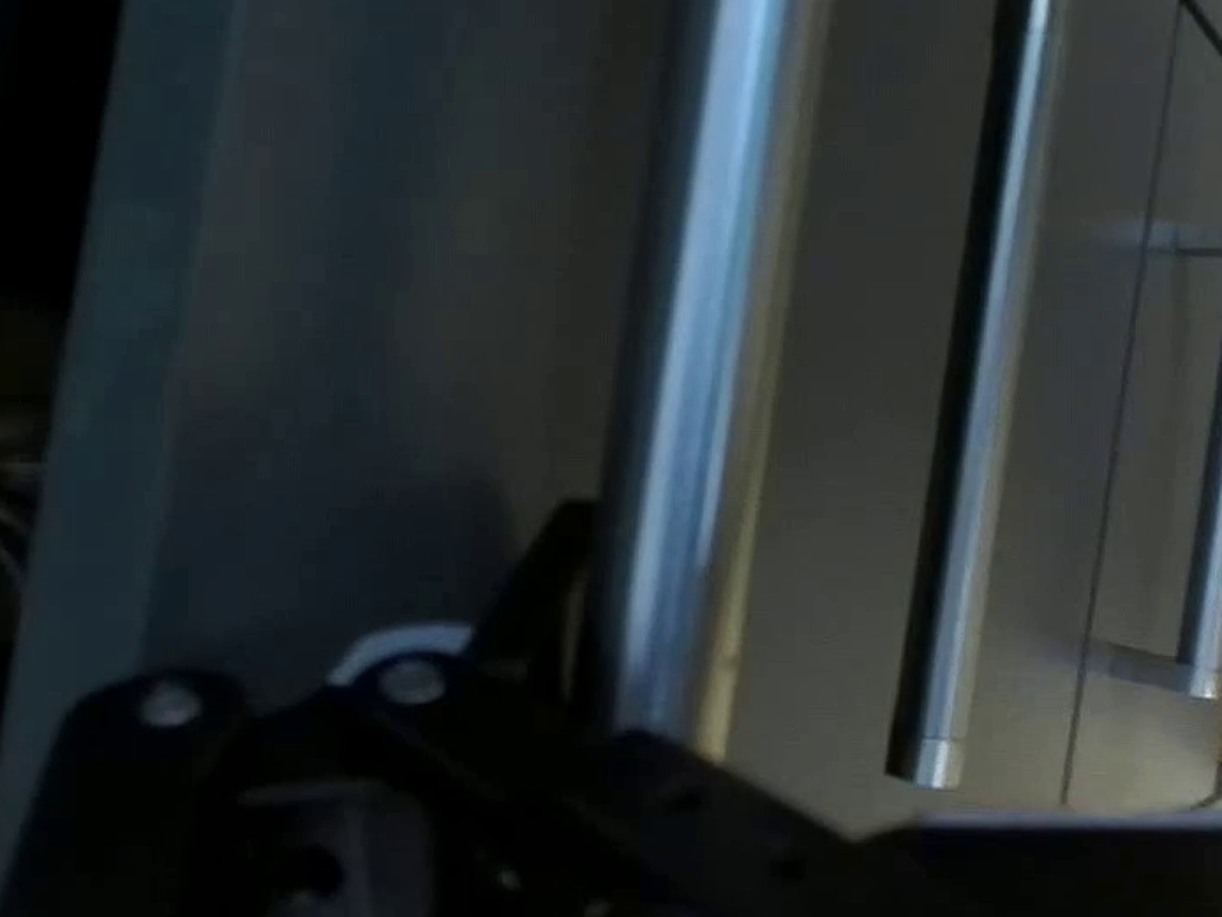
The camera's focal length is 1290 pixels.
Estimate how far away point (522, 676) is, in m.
0.115
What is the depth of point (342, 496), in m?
0.149
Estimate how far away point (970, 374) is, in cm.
28.4
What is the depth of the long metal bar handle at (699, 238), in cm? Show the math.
Actual size ≈ 1.5 cm
Opposite edges: (645, 231), (790, 252)
Size in the image = √((790 − 645)² + (252 − 231)²) = 147 px
Depth = focal length × actual size ÷ size in the image = 1290 × 1.5 ÷ 147 = 13.2 cm
